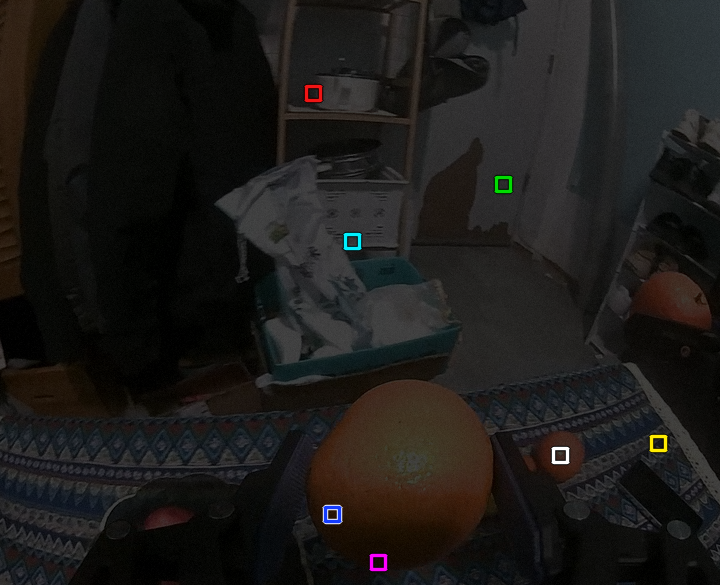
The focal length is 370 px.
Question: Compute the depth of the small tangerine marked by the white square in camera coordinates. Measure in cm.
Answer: 37.0 cm

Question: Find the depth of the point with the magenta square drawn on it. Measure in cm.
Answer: 7.9 cm

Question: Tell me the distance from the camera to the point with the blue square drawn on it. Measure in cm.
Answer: 8.2 cm

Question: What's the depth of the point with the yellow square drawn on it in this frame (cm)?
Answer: 40.0 cm

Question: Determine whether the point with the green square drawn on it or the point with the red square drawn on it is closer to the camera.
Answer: The point with the red square drawn on it

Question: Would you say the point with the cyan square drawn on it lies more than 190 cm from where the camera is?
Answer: No

